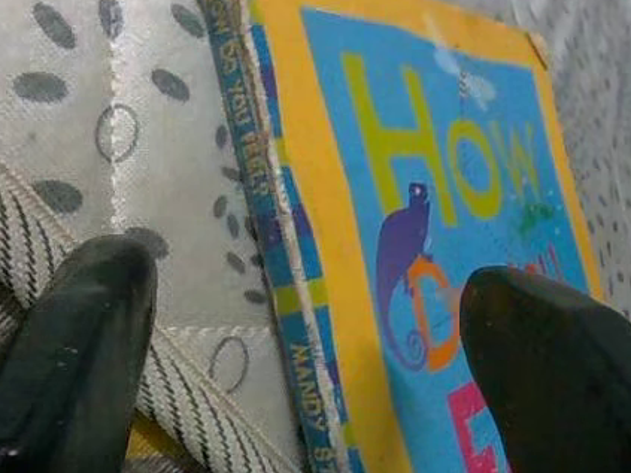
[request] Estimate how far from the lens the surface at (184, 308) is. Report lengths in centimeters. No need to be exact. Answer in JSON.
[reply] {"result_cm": 11}
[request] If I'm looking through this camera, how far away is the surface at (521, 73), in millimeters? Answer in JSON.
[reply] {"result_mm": 239}
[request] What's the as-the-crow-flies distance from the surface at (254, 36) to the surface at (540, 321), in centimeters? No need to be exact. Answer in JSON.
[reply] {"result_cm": 9}
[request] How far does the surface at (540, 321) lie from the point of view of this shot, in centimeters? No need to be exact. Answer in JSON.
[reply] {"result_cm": 8}
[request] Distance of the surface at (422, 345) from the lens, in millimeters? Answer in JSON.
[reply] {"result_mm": 152}
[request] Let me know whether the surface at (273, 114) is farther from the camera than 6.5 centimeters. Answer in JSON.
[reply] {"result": true}
